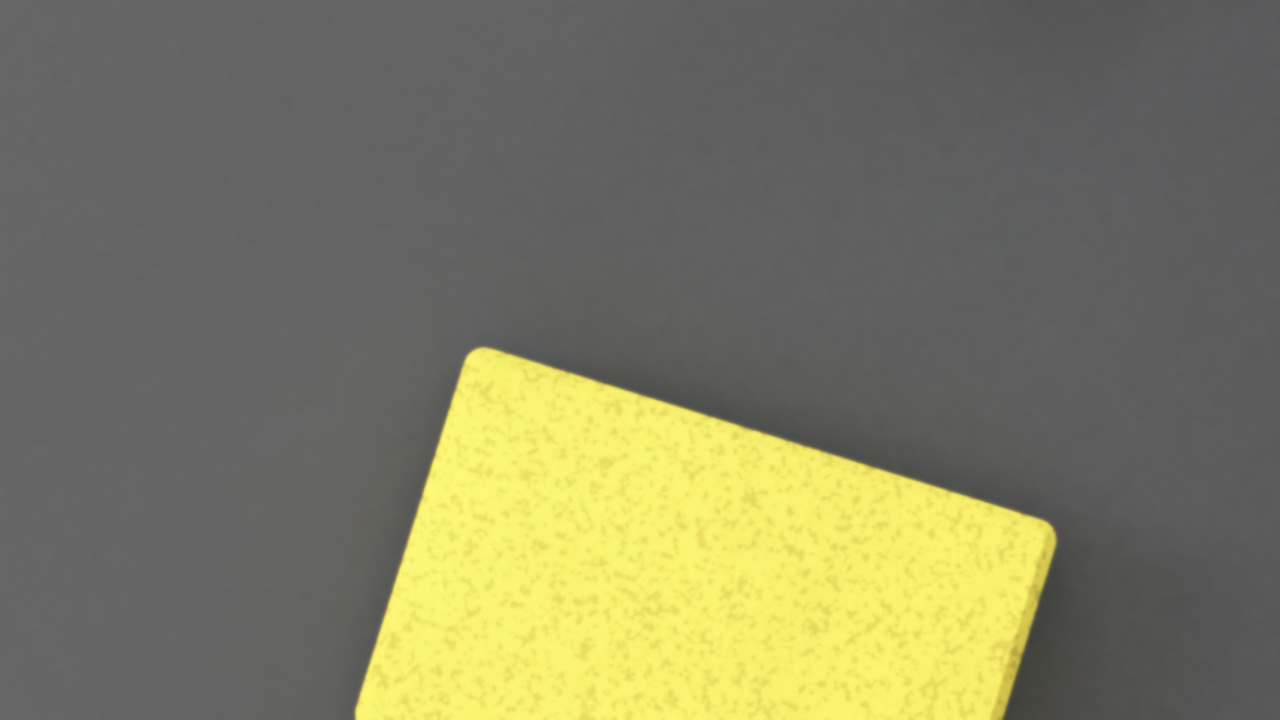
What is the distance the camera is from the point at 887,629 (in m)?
0.814

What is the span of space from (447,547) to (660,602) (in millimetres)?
35

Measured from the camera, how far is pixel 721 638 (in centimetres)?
81.3

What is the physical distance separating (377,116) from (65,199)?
53 mm

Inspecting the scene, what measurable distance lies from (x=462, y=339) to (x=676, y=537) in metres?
0.054

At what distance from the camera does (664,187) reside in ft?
2.767

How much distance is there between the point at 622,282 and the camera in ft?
2.764

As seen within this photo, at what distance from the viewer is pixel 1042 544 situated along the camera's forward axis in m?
0.814

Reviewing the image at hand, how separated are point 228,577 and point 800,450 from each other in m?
0.097

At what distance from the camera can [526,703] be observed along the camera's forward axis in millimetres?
813

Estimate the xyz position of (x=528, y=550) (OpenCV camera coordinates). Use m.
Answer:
(-0.018, 0.030, 0.814)

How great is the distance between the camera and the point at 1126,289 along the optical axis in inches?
33.19

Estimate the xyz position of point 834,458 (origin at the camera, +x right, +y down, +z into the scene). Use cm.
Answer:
(3.1, 1.6, 81.7)

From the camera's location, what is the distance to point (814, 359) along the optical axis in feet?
2.763

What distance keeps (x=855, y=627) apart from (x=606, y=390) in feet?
0.177

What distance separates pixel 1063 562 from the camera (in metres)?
0.841

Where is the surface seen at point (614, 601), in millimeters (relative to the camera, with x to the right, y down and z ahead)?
(-4, 38, 814)

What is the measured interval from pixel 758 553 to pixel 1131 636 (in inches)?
2.67
